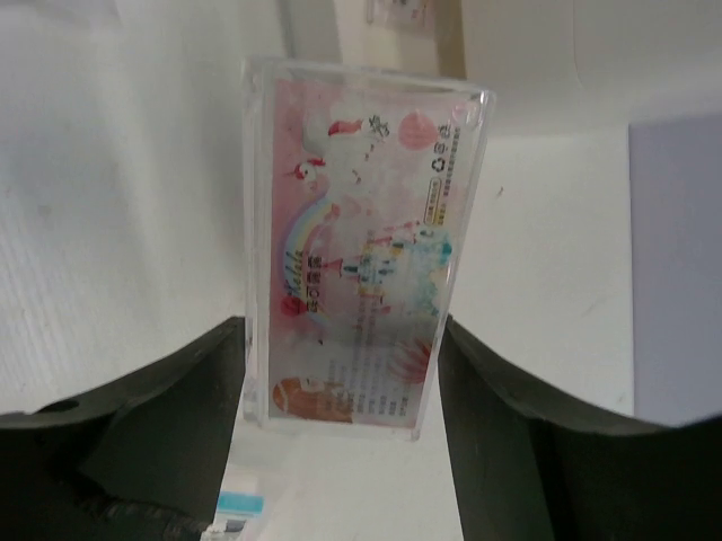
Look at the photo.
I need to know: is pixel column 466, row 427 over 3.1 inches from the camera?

Yep

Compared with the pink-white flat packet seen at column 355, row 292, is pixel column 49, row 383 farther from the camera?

Yep

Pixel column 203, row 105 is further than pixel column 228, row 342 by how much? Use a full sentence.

Relative to the camera, pixel column 203, row 105 is deeper than pixel column 228, row 342 by 6.0 inches.

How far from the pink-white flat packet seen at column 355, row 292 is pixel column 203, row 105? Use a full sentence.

The distance from pixel column 203, row 105 to the pink-white flat packet seen at column 355, row 292 is 8.2 inches.

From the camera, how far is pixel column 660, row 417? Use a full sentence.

The distance between the lens and pixel column 660, row 417 is 19.3 inches.

